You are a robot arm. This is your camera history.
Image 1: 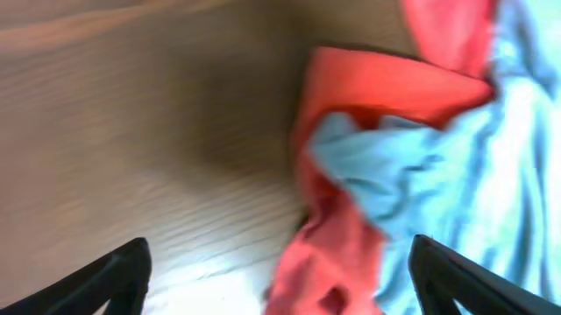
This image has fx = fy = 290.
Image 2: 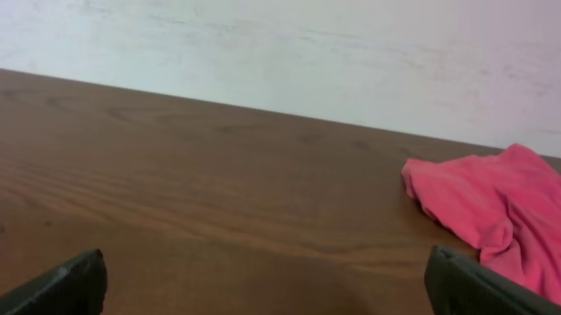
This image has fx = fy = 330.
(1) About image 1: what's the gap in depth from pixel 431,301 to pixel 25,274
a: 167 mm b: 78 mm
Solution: b
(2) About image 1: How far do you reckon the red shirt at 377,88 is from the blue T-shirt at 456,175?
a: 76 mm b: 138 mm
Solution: a
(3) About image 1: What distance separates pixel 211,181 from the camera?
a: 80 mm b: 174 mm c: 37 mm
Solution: b
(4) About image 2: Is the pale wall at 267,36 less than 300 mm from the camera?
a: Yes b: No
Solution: b
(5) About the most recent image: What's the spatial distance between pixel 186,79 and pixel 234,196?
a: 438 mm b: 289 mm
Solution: b
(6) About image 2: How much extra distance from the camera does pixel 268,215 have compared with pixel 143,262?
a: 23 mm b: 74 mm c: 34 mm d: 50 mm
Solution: b
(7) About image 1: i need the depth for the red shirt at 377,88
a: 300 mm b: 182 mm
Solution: b
